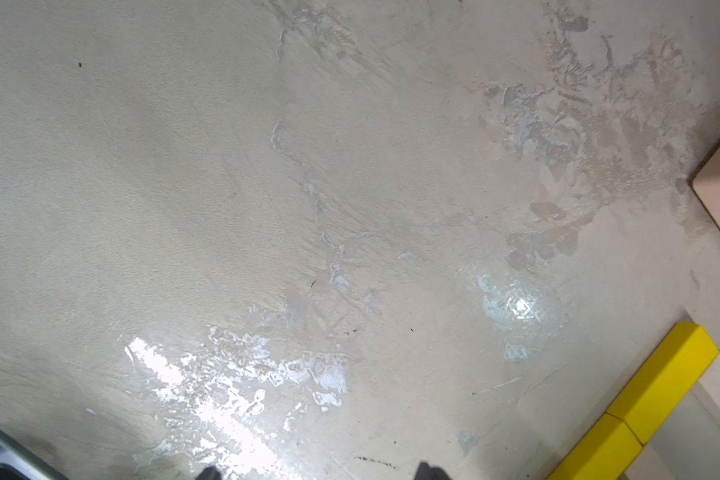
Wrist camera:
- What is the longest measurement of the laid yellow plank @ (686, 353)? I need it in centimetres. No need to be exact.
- 9 cm
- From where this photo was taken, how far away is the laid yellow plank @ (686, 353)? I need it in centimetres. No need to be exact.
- 26 cm
